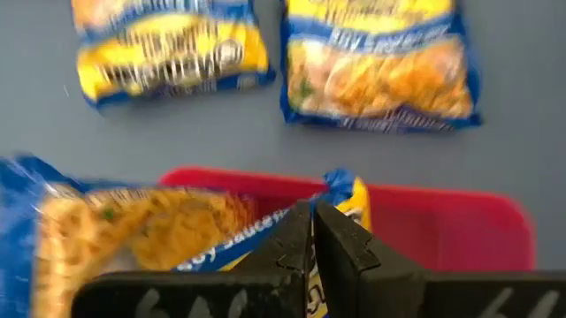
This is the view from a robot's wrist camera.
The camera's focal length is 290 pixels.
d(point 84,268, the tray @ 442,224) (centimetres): 19.9
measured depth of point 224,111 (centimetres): 20.6
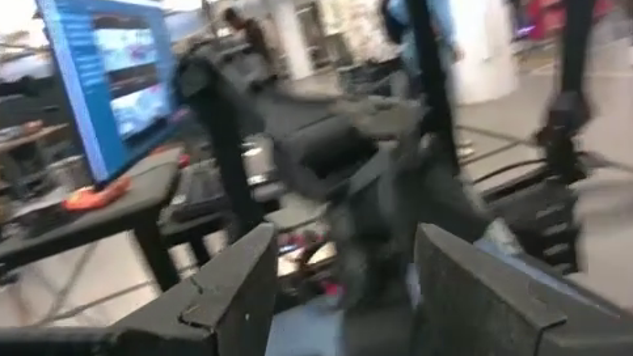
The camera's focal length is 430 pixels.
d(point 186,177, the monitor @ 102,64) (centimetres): 41.4
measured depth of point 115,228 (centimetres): 98.6
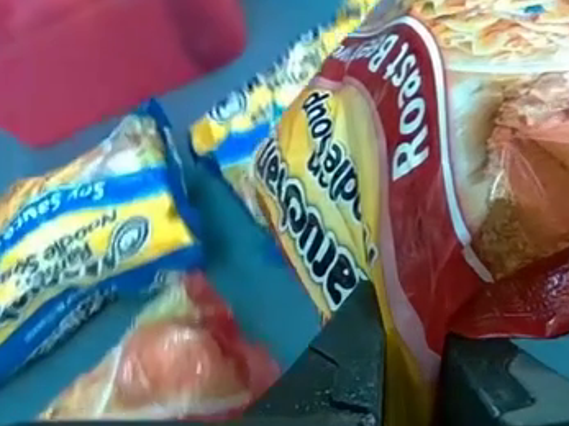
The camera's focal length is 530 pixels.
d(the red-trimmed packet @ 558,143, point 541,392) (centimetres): 3.6
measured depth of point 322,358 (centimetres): 7.3
